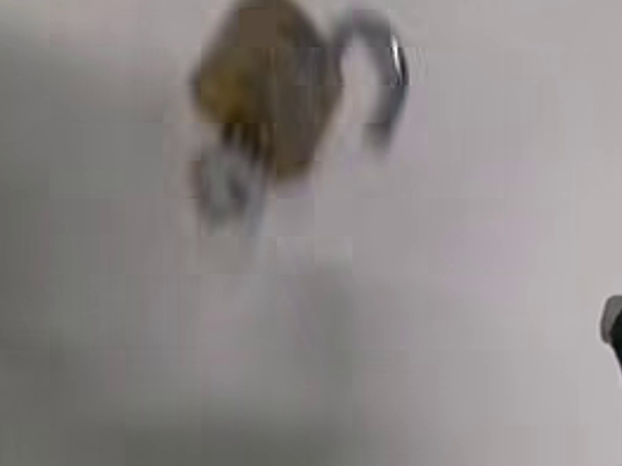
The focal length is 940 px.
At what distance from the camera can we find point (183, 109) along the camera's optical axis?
0.139 meters

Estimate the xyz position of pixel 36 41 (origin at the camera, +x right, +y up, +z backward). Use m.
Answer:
(-0.037, 0.026, -0.124)

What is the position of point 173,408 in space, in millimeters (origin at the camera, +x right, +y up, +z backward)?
(-18, -24, -124)

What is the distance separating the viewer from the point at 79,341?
115mm

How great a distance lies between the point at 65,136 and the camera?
123mm

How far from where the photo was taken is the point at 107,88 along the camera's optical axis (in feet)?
0.428

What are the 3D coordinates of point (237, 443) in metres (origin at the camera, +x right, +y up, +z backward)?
(-0.010, -0.030, -0.131)

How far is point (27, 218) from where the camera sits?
0.115m

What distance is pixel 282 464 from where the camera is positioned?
0.136m

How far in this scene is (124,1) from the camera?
0.137 m

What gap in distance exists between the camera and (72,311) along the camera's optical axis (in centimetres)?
11.6

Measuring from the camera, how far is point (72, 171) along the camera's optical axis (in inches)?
4.81
